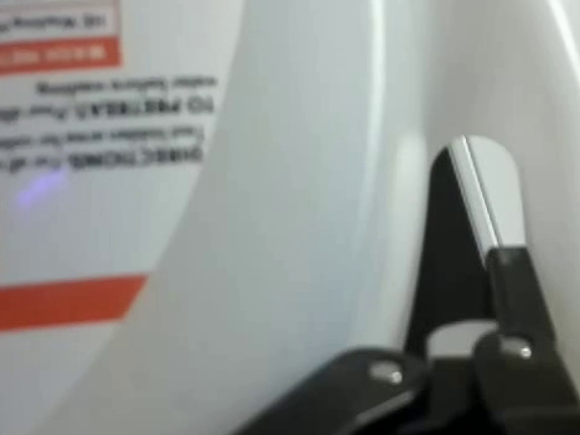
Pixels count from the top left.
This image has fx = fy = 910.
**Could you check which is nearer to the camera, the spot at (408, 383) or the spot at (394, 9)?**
the spot at (408, 383)

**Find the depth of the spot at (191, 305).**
12.5cm or so.

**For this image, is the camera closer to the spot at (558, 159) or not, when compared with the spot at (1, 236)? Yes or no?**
No

